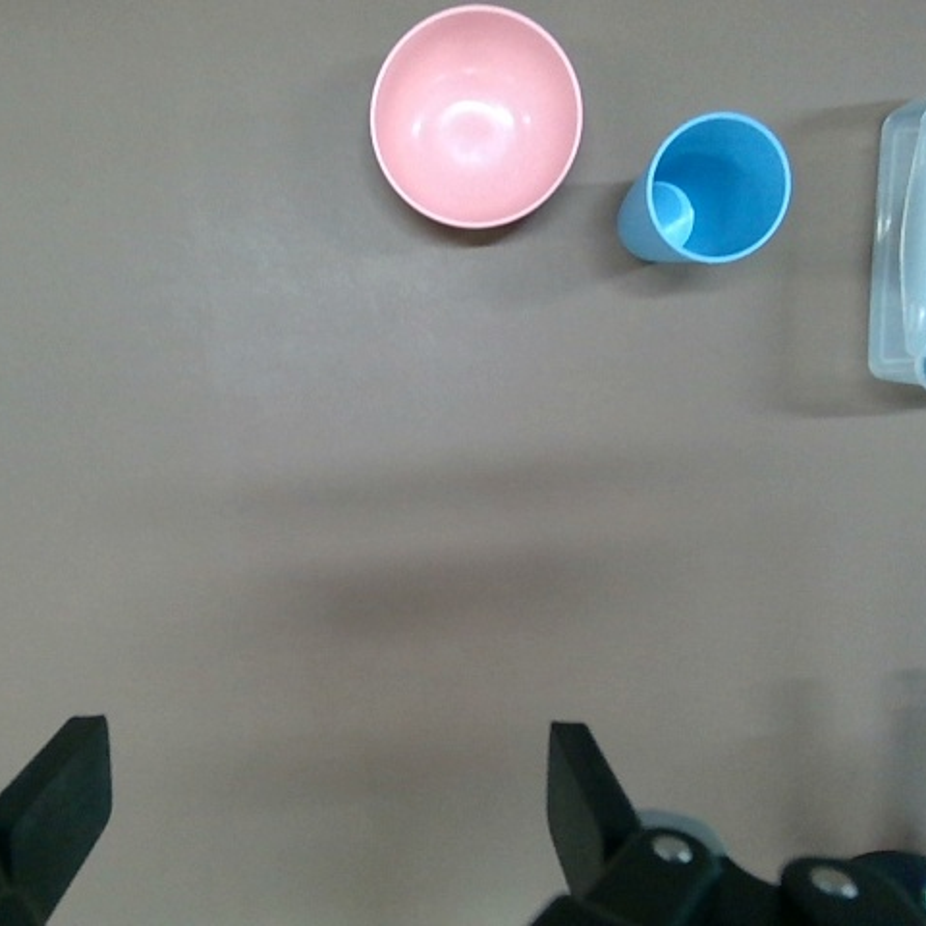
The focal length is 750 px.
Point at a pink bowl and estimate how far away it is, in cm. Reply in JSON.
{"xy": [477, 97], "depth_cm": 50.7}
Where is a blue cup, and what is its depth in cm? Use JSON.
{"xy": [712, 193], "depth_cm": 49.7}
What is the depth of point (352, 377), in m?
0.550
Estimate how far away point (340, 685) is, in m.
0.583
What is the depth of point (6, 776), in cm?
59.6
